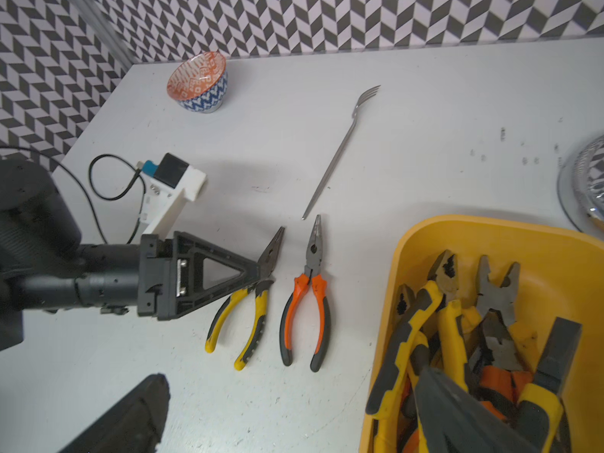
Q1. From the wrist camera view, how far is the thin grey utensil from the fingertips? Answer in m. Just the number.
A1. 0.432

